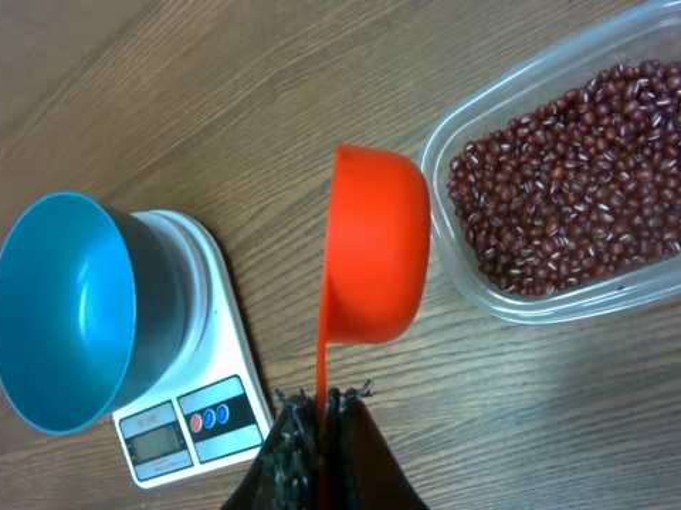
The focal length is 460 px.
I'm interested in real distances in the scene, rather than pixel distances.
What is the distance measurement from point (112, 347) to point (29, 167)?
0.285 m

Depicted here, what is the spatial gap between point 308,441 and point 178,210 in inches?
14.75

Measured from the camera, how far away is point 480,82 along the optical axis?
300 mm

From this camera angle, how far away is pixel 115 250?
1.235ft

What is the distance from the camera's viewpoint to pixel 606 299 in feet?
0.641

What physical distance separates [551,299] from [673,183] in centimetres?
8.1

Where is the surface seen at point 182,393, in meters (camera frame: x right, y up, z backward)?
(-0.125, -0.109, -0.363)

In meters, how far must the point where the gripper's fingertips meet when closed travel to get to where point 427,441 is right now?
0.227

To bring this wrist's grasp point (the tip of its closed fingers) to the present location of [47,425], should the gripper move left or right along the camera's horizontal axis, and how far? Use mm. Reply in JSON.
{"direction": "left", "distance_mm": 200}

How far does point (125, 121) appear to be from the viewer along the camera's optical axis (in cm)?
45.3

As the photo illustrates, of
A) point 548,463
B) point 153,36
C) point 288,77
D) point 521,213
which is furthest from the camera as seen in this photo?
point 153,36

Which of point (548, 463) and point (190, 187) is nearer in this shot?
point (548, 463)

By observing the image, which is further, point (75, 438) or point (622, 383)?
point (75, 438)

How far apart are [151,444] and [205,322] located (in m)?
0.121

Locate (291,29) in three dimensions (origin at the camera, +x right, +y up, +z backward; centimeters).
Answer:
(-4.0, 18.4, -37.1)

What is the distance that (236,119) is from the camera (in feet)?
1.279

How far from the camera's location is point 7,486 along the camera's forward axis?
1.616 ft

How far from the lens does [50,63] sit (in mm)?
484

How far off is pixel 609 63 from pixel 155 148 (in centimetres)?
37.0

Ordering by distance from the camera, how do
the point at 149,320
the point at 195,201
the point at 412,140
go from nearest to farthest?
the point at 149,320
the point at 412,140
the point at 195,201

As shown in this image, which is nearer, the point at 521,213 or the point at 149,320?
the point at 521,213

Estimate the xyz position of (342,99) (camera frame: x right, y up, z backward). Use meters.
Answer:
(0.002, 0.117, -0.345)

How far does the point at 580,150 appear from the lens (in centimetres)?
23.3

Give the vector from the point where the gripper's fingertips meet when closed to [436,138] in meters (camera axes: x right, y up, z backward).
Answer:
(0.049, 0.094, -0.140)

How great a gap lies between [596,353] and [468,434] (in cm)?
9.0

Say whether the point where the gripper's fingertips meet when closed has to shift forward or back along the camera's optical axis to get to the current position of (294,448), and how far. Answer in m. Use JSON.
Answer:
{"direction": "back", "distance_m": 0.026}

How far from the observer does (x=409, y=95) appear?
32.1 centimetres
